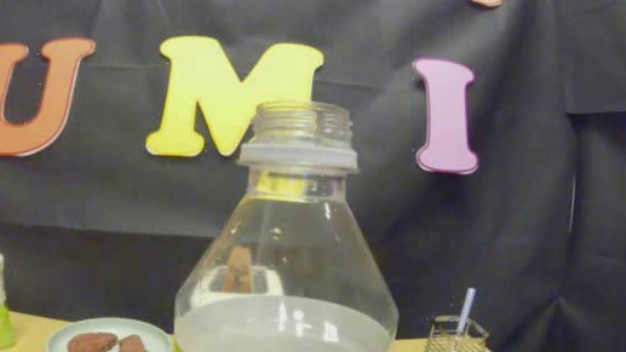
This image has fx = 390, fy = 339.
Input: Calculate the distance from point (x=265, y=254) to point (x=521, y=282). (Unit: m)
Output: 0.970 metres
Input: Can you tell me which is farther away, point (x=345, y=160) or point (x=144, y=46)?
Output: point (x=144, y=46)
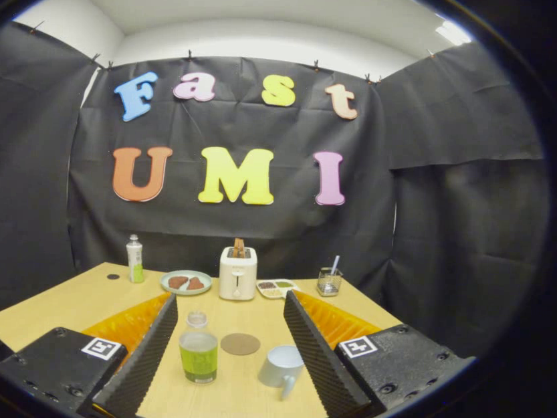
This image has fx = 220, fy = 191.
Input: Calculate the distance from point (x=260, y=320) to point (x=186, y=130). (Unit: m)
Output: 0.996 metres
Input: Can you tell me which is farther away, point (x=166, y=288) or point (x=186, y=130)?
Output: point (x=186, y=130)
